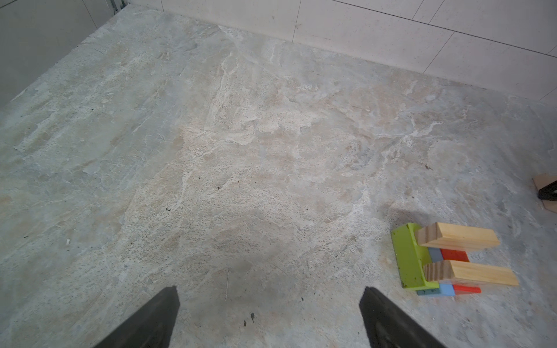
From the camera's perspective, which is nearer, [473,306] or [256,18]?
[473,306]

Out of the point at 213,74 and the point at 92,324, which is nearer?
the point at 92,324

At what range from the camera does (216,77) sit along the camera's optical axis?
1.111ft

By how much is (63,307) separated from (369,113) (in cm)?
45.6

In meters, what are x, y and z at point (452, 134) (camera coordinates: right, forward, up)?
(0.335, 0.354, 0.086)

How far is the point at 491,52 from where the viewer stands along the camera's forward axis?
1.430 ft

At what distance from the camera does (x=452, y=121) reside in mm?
376

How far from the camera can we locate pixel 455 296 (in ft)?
0.700

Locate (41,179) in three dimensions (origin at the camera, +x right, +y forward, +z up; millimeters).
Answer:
(-249, 212, 6)

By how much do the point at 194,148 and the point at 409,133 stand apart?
355 millimetres

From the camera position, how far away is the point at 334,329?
182 mm

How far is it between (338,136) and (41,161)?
38.3cm

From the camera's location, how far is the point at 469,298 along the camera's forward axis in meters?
0.215

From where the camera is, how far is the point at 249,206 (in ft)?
0.755

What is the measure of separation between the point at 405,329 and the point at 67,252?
0.263 m

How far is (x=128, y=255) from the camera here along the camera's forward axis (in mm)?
188

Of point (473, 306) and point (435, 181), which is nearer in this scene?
point (473, 306)
